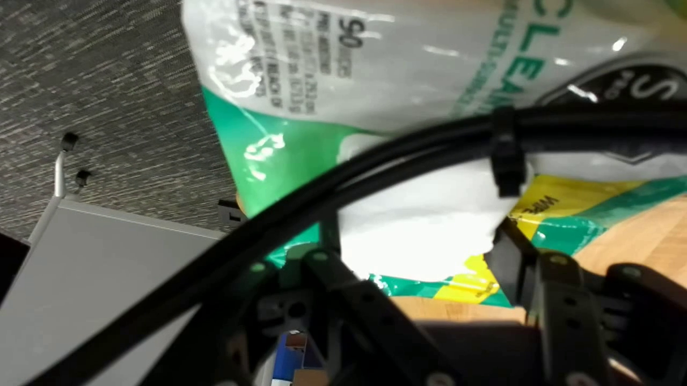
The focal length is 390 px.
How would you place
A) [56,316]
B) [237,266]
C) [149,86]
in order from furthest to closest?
[56,316] > [149,86] > [237,266]

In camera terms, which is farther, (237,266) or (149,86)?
(149,86)

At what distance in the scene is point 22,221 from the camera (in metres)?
2.674

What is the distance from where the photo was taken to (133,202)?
228.8 cm

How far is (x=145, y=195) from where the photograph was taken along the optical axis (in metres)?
2.213

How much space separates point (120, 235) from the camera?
2069mm

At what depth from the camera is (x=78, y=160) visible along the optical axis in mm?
1967

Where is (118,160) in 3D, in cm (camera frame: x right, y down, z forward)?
(-110.7, -16.0, 193.4)

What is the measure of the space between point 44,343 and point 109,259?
43.9cm

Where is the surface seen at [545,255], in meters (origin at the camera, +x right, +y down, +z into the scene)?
(0.065, 0.020, 0.127)

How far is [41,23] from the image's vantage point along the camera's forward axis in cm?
128.0

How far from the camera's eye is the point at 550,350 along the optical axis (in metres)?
0.080

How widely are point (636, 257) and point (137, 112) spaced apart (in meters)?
1.740

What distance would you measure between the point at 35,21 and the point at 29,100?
18.70 inches

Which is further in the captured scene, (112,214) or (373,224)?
(112,214)

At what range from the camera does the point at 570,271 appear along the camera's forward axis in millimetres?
118

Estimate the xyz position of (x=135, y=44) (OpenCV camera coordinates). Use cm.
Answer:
(-69.0, -49.4, 130.4)

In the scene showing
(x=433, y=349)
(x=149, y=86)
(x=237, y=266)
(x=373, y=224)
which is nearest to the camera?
(x=433, y=349)

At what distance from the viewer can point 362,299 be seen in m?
0.097

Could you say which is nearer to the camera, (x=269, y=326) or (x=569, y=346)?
(x=569, y=346)

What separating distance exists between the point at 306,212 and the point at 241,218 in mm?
2249

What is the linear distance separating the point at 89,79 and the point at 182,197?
2.760ft

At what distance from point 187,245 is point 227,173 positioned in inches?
21.18
